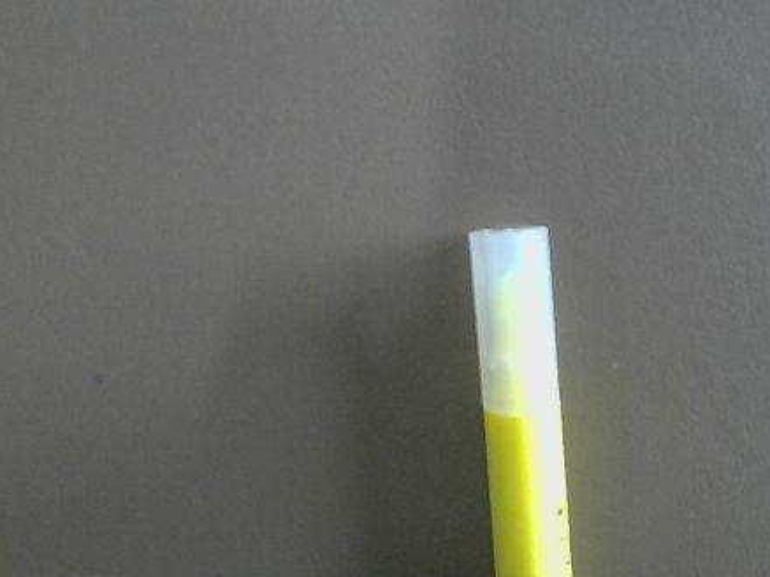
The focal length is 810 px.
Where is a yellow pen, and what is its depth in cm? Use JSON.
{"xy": [514, 301], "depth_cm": 15.5}
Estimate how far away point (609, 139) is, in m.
0.166
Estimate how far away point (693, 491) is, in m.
0.171
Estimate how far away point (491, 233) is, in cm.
15.7
